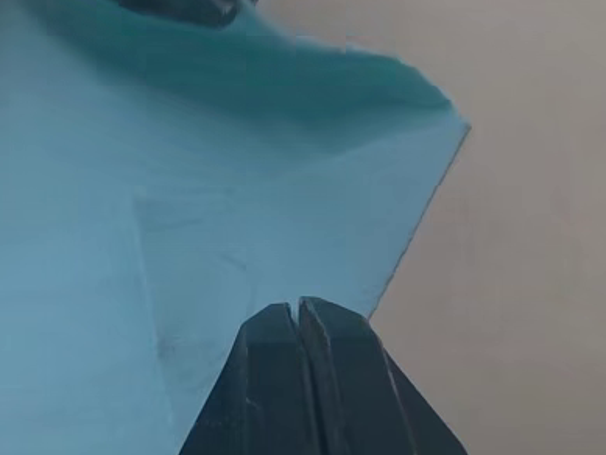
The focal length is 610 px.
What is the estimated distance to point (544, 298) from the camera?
0.110 metres

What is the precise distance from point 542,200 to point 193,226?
0.217 ft

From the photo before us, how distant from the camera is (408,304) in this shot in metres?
0.109

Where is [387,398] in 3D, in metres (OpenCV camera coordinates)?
(0.009, 0.019, 0.067)

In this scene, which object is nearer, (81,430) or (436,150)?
(81,430)

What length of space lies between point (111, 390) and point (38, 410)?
0.041 ft

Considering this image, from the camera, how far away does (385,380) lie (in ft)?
0.227

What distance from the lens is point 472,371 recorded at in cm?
10.3

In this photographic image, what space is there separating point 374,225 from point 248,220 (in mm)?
24

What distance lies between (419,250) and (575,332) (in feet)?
0.097

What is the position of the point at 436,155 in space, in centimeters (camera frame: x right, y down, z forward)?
(2.7, -1.4, 12.6)

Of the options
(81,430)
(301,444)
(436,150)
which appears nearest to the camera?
(301,444)

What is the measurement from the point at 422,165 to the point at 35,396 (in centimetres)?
8.4

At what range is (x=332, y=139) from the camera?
0.128m

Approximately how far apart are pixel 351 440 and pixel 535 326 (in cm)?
5.8

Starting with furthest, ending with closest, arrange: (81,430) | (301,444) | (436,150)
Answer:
(436,150) > (81,430) > (301,444)

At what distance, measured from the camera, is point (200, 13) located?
0.107 metres

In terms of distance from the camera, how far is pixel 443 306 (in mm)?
109

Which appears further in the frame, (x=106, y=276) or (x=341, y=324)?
(x=106, y=276)

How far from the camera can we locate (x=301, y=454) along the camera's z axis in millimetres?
61

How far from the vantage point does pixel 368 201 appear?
121mm

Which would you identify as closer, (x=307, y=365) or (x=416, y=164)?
(x=307, y=365)

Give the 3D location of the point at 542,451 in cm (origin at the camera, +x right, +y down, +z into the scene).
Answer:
(3.7, 3.5, 9.6)
